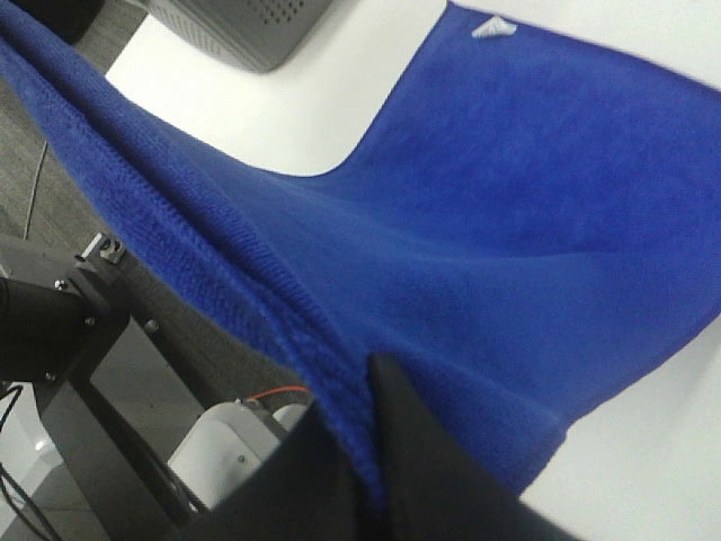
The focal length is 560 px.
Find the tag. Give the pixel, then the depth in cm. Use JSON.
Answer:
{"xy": [493, 29], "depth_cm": 51.7}

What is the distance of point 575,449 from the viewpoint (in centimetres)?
40.2

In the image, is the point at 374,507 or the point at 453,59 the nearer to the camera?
the point at 374,507

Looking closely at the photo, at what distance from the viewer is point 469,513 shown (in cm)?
6.5

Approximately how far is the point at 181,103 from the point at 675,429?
603 mm

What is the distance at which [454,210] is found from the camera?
18.85 inches

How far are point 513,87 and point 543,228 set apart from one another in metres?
0.135

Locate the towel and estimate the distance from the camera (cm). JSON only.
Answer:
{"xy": [507, 224], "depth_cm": 45.6}

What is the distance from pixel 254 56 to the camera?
1.925 ft

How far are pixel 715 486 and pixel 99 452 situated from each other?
1.778 feet

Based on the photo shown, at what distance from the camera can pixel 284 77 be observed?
2.051 feet

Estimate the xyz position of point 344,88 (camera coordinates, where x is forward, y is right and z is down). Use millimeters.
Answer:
(585, -17, -169)

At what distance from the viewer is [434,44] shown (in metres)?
0.543

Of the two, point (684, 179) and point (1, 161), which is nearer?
point (684, 179)

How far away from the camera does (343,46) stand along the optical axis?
600 millimetres

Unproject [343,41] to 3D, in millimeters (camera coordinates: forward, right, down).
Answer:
(603, -19, -224)

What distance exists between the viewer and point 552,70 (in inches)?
18.97

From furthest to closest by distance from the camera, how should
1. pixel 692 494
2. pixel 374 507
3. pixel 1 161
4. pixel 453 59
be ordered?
pixel 1 161 > pixel 453 59 > pixel 692 494 > pixel 374 507
